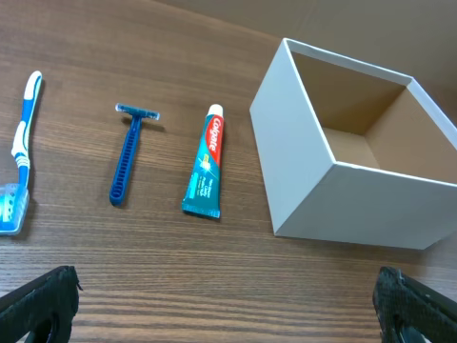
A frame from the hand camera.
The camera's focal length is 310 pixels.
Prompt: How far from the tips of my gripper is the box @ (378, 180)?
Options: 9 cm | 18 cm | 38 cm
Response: 18 cm

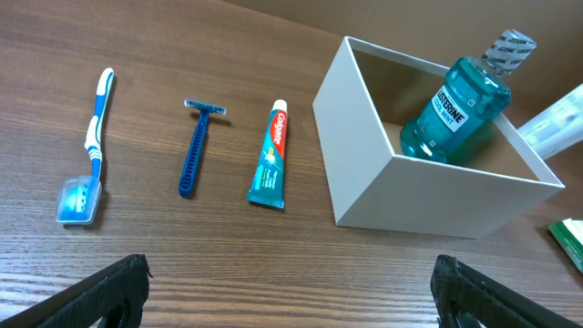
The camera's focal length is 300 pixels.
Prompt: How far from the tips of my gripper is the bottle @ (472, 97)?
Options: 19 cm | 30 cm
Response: 30 cm

